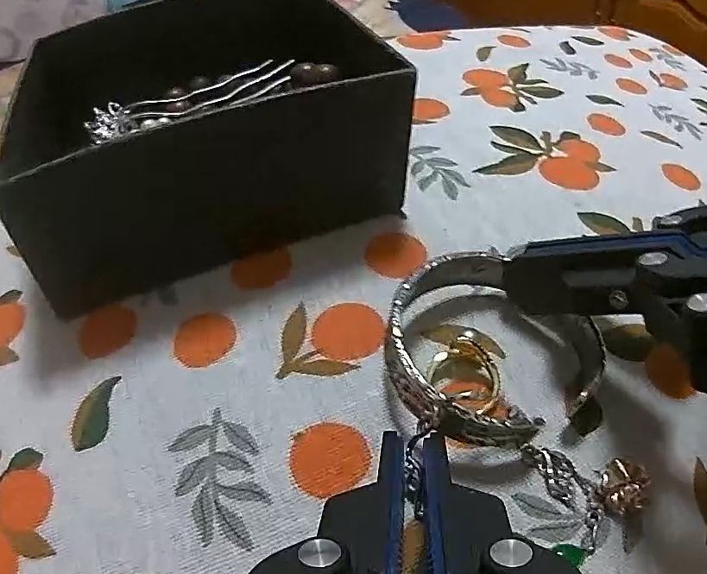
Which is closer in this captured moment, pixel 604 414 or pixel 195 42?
pixel 604 414

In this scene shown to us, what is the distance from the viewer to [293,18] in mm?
226

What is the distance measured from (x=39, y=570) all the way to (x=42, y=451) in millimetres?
35

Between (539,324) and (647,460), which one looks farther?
(539,324)

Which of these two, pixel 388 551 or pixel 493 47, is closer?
pixel 388 551

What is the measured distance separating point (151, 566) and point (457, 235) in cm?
14.2

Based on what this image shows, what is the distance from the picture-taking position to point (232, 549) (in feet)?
0.370

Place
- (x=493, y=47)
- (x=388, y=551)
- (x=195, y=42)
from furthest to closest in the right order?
1. (x=493, y=47)
2. (x=195, y=42)
3. (x=388, y=551)

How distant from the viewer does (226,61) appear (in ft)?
0.774

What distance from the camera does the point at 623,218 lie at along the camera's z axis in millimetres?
191

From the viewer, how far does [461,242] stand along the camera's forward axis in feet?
0.592

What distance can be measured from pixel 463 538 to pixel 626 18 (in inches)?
58.43

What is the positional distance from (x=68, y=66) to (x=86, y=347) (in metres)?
0.137

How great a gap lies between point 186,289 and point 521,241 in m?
0.116

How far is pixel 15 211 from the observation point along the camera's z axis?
0.123 meters

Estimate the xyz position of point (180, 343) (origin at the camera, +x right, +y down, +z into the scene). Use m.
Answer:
(-0.052, 0.016, 0.153)

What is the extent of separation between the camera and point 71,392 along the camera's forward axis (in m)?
0.141

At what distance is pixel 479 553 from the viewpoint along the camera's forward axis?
0.079 m

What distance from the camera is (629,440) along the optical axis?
0.129 metres

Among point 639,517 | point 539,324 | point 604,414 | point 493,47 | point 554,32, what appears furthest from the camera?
point 554,32

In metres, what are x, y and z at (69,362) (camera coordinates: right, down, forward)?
(-0.089, 0.022, 0.148)

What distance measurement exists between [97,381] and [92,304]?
2.8cm

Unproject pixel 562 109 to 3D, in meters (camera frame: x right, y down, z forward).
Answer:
(0.106, -0.094, 0.249)
